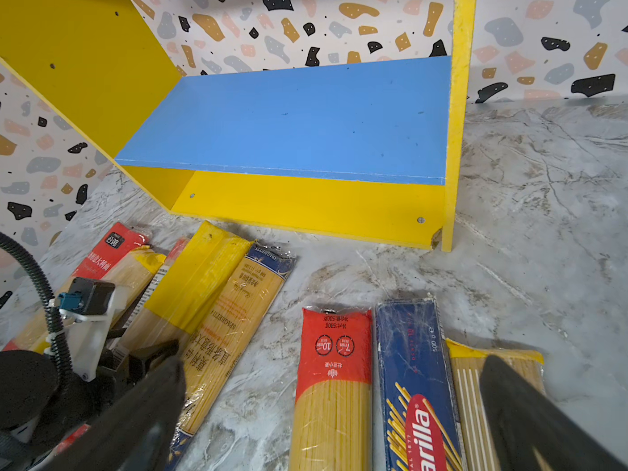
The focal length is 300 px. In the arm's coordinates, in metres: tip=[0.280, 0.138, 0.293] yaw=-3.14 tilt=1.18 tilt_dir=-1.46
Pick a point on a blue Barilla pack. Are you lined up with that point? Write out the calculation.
Blue Barilla pack: at (421, 418)
Spot straight below the gripper: (400, 433)
Offset right in the image ≈ 0.021 m
Offset up in the image ≈ 0.011 m
Image right, in the arm's axes = (cos(yaw), sin(yaw)) = (cos(-3.14), sin(-3.14)) = (-1.000, -0.002)
Image up, in the arm's axes = (-sin(yaw), cos(yaw)) = (0.002, -1.000)
Move = offset right × image right + offset up × image up = 0.021 × (-1.000, -0.002) + 0.011 × (0.002, -1.000) = (-0.021, -0.011) m
New position = tip + move = (0.280, 0.138) + (-0.021, -0.011) = (0.259, 0.127) m
Length of the move = √((-0.021)² + (-0.011)²) = 0.024 m
Lined up (within 0.02 m)? 0.024 ≥ 0.02, so no
